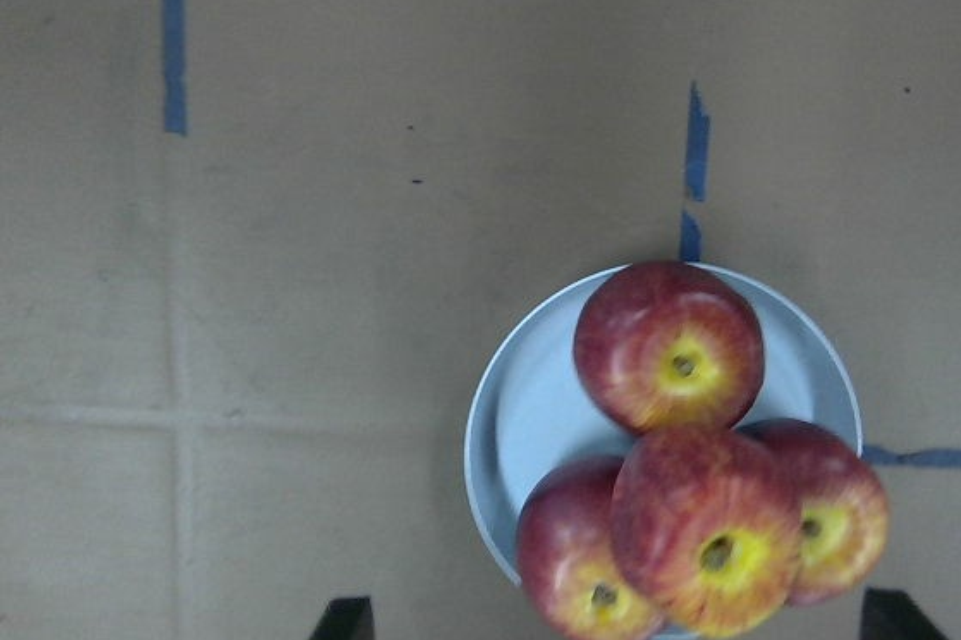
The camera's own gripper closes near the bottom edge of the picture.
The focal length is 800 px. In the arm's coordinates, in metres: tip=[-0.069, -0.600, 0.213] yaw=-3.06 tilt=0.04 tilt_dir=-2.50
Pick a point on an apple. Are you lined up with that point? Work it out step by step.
Apple: at (666, 339)
Spot straight below the gripper: (566, 411)
Error right in the picture ≈ 0.035 m
Error up in the picture ≈ 0.040 m
Picture right, in the arm's axes = (cos(yaw), sin(yaw)) = (cos(-3.06), sin(-3.06)) = (-0.997, -0.082)
Picture up, in the arm's axes = (-sin(yaw), cos(yaw)) = (0.082, -0.997)
Move = error right × picture right + error up × picture up = 0.035 × (-0.997, -0.082) + 0.040 × (0.082, -0.997) = (-0.032, -0.043) m
Goal = tip + move = (-0.069, -0.600) + (-0.032, -0.043) = (-0.101, -0.643) m
Distance to move = √((-0.032)² + (-0.043)²) = 0.054 m
Lined up (within 0.02 m)? 0.054 ≥ 0.02, so no
